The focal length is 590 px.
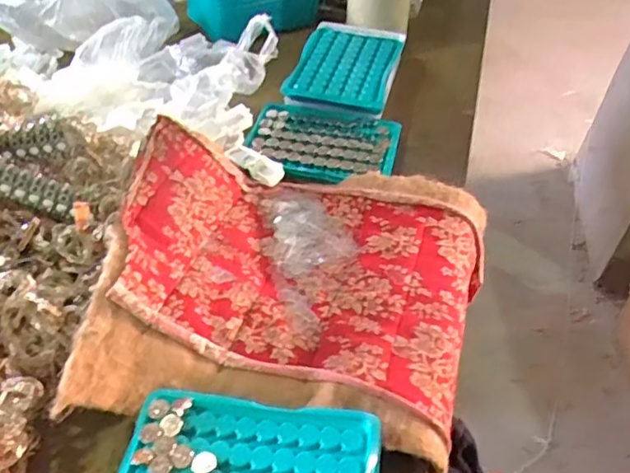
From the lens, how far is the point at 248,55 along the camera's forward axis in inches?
22.05

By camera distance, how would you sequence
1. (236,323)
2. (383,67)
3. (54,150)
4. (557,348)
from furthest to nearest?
(557,348)
(383,67)
(54,150)
(236,323)

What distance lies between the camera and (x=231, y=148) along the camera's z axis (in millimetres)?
517

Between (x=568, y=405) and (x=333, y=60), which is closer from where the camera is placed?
(x=333, y=60)

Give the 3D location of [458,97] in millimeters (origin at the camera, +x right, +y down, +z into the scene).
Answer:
(154, -149, 635)

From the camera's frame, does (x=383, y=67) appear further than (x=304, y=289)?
Yes

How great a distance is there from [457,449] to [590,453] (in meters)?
0.767

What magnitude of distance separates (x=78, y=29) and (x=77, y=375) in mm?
394

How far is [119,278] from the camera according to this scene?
36.1cm

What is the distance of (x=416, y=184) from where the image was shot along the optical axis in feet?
1.575

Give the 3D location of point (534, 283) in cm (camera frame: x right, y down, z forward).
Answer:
(50.6, 10.9, 136.8)

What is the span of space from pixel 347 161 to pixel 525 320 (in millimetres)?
916

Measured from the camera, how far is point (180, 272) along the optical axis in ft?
1.287

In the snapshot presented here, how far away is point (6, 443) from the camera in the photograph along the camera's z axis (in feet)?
1.018

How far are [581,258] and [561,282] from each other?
0.076 metres

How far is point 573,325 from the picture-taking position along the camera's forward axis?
1.269m

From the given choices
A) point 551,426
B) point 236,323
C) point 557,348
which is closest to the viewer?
point 236,323

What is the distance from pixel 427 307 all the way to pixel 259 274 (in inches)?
4.73

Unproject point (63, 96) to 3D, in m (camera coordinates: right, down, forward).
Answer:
(-0.215, -0.119, 0.505)

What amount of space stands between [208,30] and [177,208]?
35.2 cm

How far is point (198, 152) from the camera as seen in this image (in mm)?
456

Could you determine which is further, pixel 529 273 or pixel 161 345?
pixel 529 273

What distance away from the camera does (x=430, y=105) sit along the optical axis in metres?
0.660
